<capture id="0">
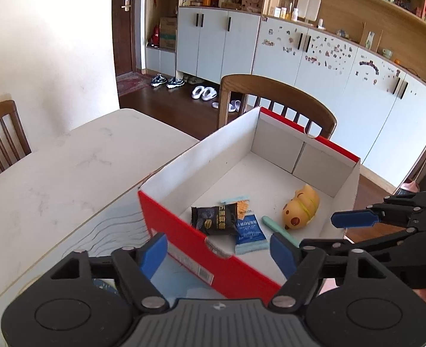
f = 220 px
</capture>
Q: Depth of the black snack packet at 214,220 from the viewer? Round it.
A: About 29 cm
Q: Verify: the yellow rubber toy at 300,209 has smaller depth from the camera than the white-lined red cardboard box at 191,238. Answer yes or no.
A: No
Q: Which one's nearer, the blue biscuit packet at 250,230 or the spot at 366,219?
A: The spot at 366,219
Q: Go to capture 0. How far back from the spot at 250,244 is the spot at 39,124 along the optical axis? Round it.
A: About 57 cm
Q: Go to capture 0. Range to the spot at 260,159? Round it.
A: About 45 cm
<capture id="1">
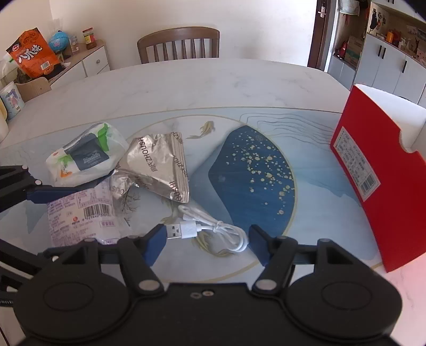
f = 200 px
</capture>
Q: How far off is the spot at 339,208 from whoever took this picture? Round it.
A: About 19 cm
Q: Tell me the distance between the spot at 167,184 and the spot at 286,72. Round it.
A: About 45 cm
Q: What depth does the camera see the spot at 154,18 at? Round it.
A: About 79 cm
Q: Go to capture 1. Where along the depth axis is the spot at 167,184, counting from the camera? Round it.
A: About 19 cm
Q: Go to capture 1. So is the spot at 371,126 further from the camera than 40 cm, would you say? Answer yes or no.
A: No
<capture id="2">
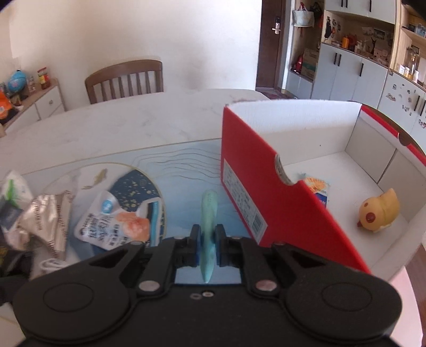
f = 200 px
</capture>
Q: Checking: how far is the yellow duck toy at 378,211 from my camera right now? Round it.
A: About 17 cm
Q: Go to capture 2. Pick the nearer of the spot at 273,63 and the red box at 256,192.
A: The red box at 256,192
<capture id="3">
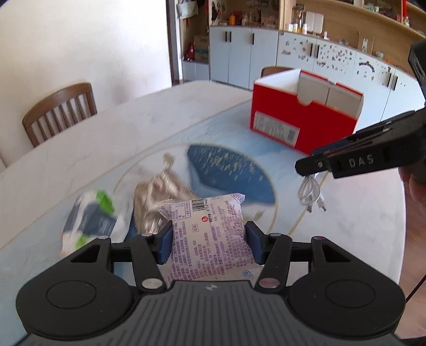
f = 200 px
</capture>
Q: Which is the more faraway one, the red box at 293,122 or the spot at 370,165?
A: The red box at 293,122
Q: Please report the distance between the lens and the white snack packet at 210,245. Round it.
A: About 13 cm
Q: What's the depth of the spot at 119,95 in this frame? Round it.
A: About 110 cm
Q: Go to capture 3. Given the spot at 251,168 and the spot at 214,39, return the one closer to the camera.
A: The spot at 251,168
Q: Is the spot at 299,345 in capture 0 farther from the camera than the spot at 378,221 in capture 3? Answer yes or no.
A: No
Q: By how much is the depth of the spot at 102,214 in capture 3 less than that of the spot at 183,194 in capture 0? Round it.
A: 10 cm
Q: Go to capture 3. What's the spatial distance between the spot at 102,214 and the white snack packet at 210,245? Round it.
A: About 16 cm
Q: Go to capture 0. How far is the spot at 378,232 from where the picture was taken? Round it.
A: About 121 cm
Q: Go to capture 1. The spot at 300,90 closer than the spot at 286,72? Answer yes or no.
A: Yes
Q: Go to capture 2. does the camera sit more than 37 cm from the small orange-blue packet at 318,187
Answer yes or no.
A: No
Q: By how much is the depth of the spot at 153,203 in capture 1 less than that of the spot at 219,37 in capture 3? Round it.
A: 186 cm
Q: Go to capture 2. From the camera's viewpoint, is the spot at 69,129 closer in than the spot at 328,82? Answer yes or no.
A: Yes
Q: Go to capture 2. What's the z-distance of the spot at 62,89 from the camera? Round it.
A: About 89 cm
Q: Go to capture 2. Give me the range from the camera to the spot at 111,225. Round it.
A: About 20 cm
